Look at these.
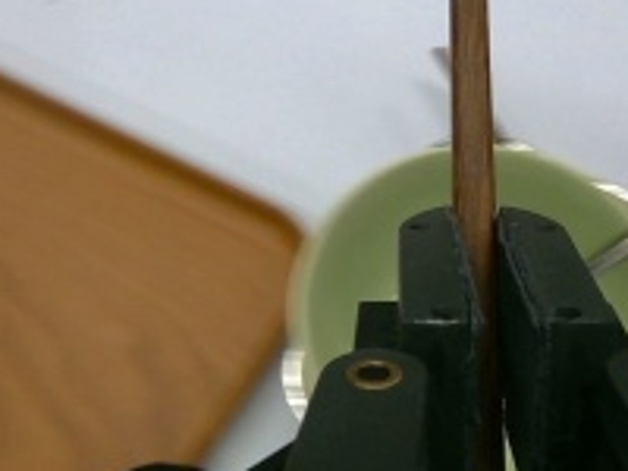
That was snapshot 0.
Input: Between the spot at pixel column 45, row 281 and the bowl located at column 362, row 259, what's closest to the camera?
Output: the bowl located at column 362, row 259
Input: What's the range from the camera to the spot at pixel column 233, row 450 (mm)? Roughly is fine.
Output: 254 mm
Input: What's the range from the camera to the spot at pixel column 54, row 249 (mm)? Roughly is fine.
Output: 300 mm
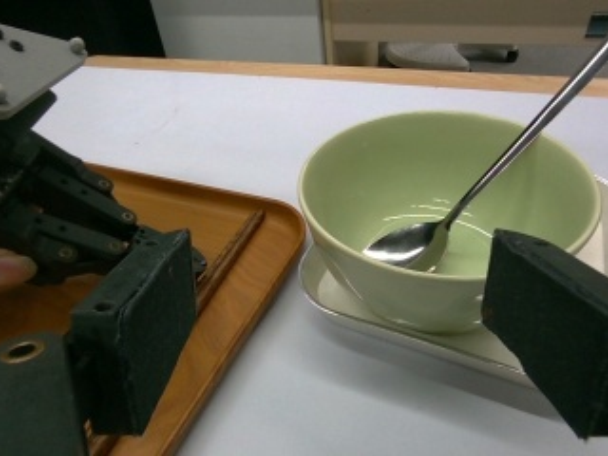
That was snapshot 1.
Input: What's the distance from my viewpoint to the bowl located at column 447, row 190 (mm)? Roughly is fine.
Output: 229 mm
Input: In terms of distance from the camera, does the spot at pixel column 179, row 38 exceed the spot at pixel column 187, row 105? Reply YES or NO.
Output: YES
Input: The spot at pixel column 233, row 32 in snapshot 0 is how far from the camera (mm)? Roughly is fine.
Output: 360 mm
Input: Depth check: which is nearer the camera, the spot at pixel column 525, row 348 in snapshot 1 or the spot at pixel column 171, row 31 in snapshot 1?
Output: the spot at pixel column 525, row 348 in snapshot 1
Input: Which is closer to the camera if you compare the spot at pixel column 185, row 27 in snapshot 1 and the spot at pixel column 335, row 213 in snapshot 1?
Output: the spot at pixel column 335, row 213 in snapshot 1
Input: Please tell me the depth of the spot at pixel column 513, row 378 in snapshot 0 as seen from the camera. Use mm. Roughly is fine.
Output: 85 mm
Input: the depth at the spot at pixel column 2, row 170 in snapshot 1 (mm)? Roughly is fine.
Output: 177 mm
